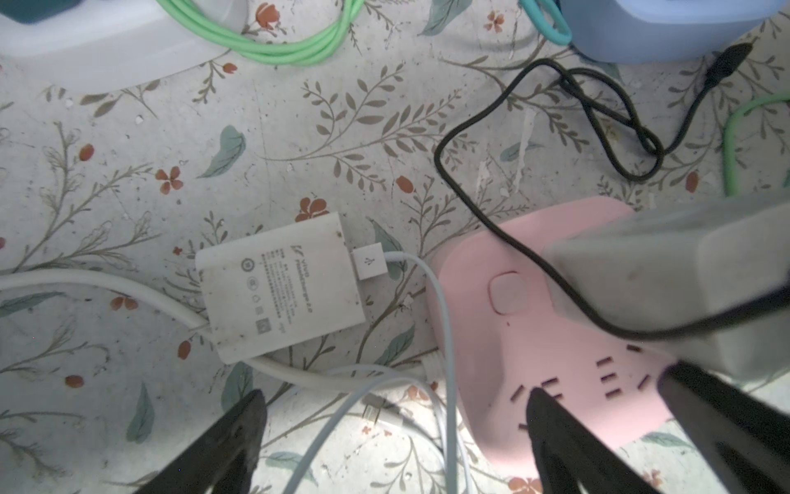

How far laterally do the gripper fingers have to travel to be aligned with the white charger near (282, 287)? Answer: Left by 4.4 cm.
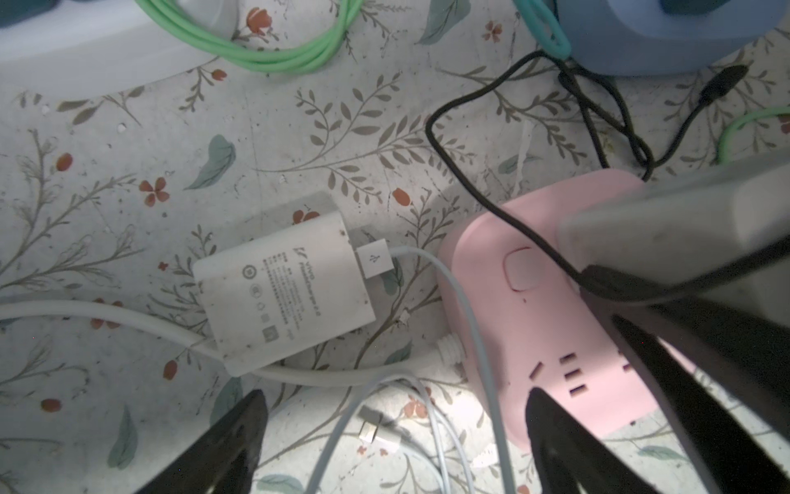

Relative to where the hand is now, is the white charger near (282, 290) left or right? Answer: Left.
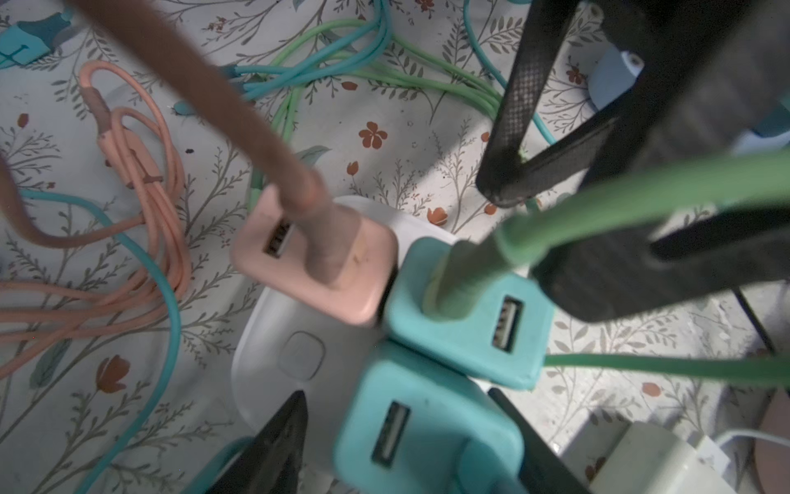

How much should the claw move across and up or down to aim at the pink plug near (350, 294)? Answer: Left by 1.0 cm / up by 4.7 cm.
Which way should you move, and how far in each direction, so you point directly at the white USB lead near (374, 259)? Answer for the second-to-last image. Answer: Left by 0.8 cm / up by 3.0 cm.
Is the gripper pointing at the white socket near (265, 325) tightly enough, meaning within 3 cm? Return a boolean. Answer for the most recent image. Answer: False
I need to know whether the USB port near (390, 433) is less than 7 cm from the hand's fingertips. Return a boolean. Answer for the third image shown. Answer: True
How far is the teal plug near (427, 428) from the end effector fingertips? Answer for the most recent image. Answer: 3.6 cm.
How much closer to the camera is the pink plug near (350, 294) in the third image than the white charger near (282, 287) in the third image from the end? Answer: 4.3 cm.
